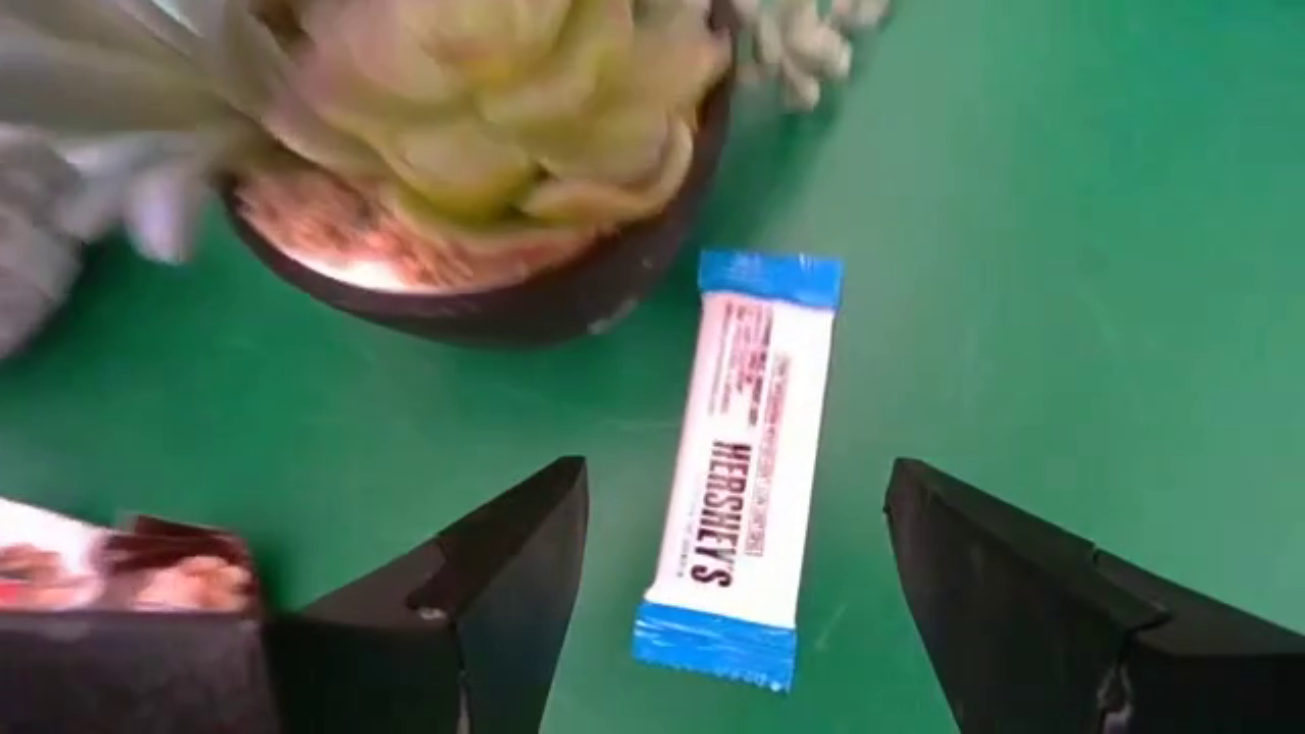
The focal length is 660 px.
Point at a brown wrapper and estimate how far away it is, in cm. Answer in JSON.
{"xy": [129, 578], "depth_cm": 13.7}
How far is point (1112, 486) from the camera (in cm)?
14.2
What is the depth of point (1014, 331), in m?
0.154
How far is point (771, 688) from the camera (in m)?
0.137
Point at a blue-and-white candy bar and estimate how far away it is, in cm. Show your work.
Location: (739, 463)
Edges: (710, 672), (763, 253)
Span in the image = √((763 − 710)² + (672 − 253)²) = 422 px
Physical span ≈ 9.5 cm
Distance = focal length × physical span ÷ span in the image = 660 × 9.5 ÷ 422 = 14.9 cm
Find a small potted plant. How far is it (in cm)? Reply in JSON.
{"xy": [492, 151], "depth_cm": 9.6}
